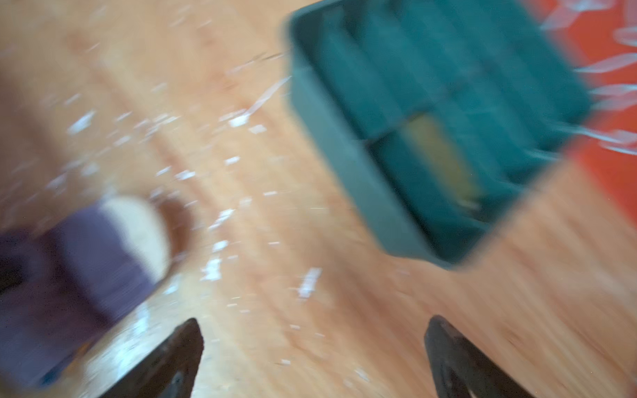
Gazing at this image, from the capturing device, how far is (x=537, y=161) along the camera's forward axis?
9.62 inches

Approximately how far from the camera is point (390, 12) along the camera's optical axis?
258 mm

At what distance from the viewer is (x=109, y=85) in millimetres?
227

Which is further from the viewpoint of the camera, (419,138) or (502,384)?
(419,138)

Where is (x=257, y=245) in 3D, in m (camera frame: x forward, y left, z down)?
(0.228, 0.060, 0.042)

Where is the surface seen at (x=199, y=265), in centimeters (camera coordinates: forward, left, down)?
(21.2, 10.9, 5.7)

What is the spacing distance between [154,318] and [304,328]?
0.129 metres

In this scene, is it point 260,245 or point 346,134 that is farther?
point 260,245

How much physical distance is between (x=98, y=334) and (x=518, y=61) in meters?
0.518

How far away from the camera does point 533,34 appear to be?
28.5 centimetres

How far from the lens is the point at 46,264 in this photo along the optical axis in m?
0.180

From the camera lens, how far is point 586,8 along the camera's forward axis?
0.290 metres

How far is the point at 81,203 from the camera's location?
0.200 meters

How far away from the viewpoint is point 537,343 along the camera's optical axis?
0.912 feet

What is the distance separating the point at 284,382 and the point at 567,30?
0.521m

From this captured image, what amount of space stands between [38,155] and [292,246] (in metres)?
0.236

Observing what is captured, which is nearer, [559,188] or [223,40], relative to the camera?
[223,40]

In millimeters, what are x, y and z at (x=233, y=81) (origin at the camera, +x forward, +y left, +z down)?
(259, 96, -124)

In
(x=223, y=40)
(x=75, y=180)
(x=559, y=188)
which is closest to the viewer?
(x=75, y=180)

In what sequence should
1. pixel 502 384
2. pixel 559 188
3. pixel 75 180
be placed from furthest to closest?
pixel 559 188 > pixel 75 180 > pixel 502 384

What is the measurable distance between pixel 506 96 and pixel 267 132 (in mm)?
284

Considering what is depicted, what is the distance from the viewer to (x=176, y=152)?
0.228m

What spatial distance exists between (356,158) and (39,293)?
0.259 metres
